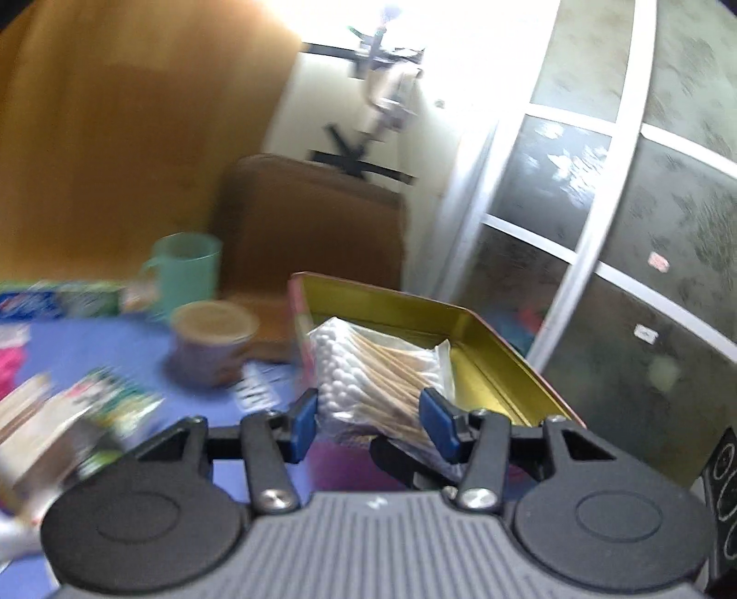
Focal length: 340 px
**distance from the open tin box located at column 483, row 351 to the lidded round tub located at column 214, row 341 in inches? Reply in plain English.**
Around 15.5 inches.

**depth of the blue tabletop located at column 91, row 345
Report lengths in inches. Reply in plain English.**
It's 10.6 inches away.

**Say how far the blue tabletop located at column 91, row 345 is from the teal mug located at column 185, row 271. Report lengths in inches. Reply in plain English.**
Looks like 5.5 inches.

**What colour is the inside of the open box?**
The inside of the open box is yellow.

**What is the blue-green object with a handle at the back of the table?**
It is a mug.

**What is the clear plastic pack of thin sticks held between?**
The gripper's fingers

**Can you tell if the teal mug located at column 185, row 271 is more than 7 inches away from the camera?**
Yes

